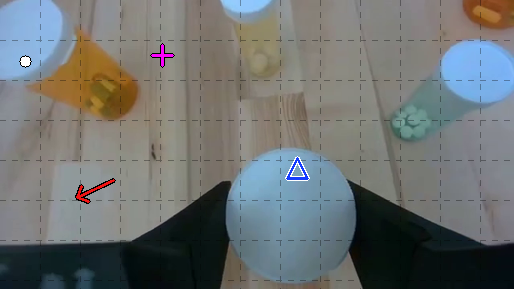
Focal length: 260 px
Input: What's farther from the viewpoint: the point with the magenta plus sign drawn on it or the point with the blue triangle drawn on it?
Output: The point with the magenta plus sign drawn on it
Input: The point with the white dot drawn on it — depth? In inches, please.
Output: 4.8 in
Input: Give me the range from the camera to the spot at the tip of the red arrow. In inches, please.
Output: 6.9 in
